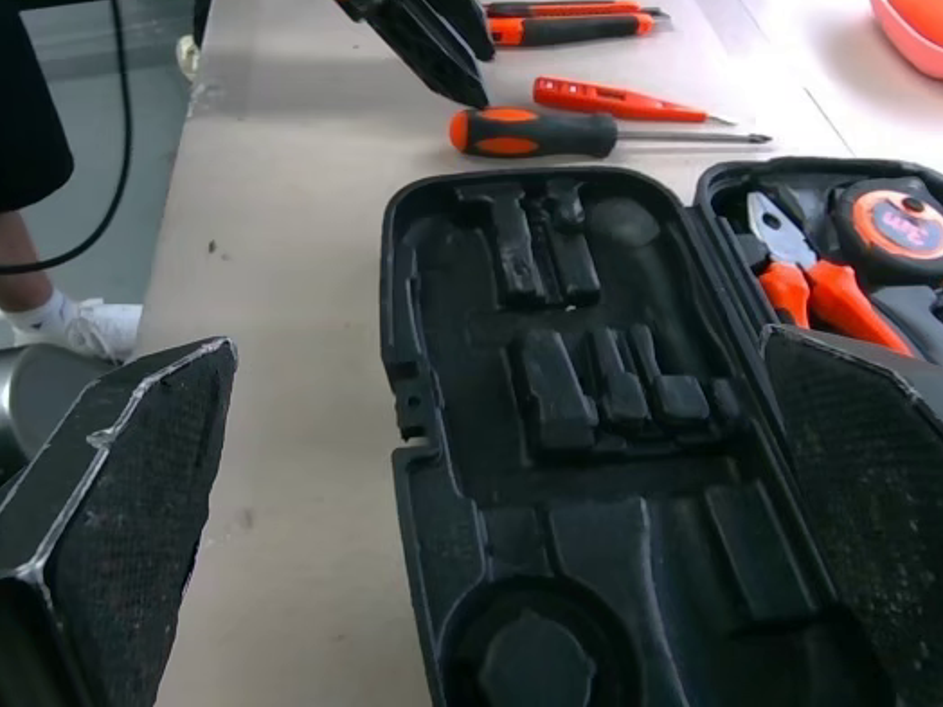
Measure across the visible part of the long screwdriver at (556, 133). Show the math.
Physical size ≈ 14.1 cm
Edge pixels: (450, 133), (711, 133)
Apparent size = 711 − 450 = 261 px
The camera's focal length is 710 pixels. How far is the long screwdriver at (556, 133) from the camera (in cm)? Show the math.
Distance from the camera = focal length × physical size ÷ apparent size = 710 × 14.1 ÷ 261 = 38.4 cm
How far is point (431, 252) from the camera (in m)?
0.31
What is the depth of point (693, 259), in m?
0.29
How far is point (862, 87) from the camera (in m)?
0.42
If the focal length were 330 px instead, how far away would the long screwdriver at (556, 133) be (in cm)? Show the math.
Distance from the camera = focal length × physical size ÷ apparent size = 330 × 14.1 ÷ 261 = 17.8 cm
